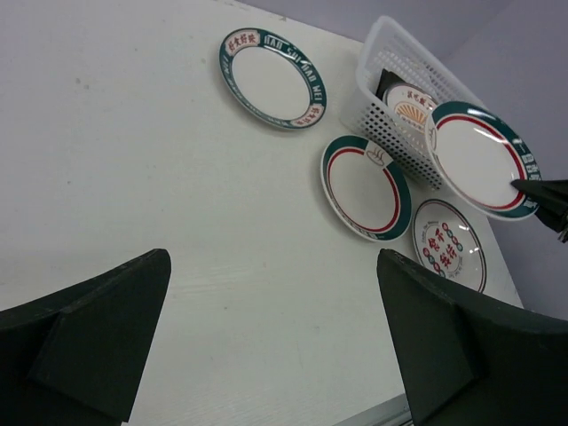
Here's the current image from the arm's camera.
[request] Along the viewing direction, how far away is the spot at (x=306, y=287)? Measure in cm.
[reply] 46.9 cm
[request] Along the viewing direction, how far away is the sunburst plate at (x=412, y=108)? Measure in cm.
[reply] 69.8 cm
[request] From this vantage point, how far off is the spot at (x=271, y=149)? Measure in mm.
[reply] 523 mm
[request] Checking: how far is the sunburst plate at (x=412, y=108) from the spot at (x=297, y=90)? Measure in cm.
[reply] 25.6 cm
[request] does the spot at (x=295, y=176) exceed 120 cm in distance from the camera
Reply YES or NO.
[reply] NO
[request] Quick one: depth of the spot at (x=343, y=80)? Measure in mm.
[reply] 680 mm
